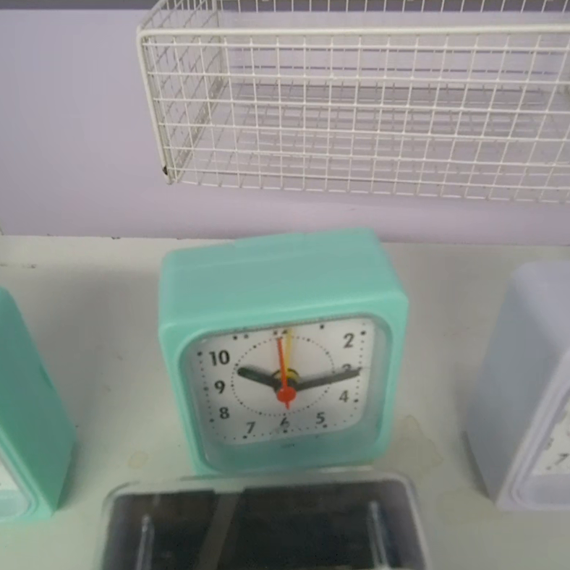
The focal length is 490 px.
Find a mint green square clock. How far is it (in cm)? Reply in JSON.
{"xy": [286, 310], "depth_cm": 11.0}
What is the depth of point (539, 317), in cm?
10.9
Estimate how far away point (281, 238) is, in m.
0.13
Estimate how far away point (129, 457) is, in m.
0.16
